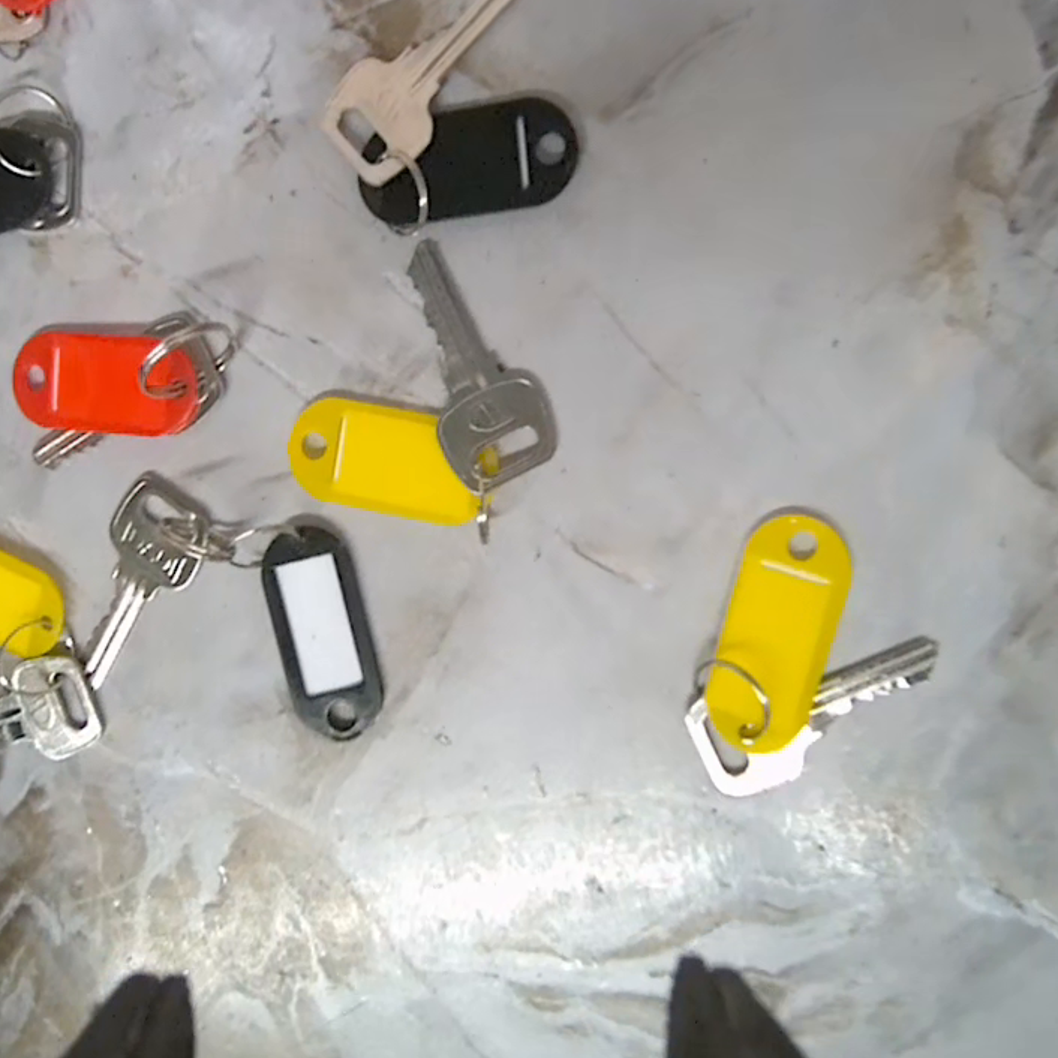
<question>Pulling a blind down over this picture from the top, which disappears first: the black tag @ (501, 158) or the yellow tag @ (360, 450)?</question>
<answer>the black tag</answer>
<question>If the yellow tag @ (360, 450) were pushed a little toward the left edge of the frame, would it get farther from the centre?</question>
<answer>yes</answer>
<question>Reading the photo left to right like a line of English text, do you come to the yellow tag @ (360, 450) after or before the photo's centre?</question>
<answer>before</answer>
